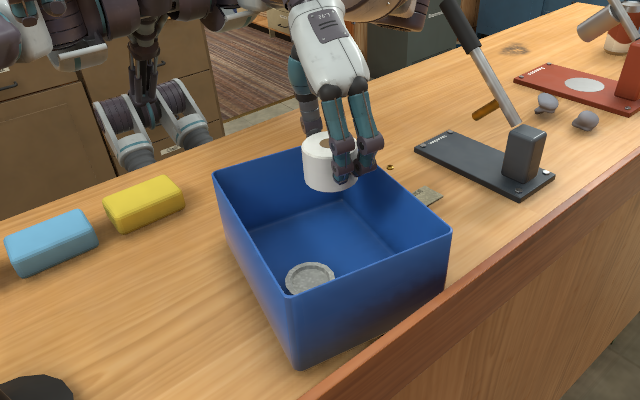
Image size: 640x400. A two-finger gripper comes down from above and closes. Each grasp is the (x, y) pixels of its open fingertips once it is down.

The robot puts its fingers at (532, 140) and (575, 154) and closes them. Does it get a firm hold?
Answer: No

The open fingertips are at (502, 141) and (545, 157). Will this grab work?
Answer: Yes

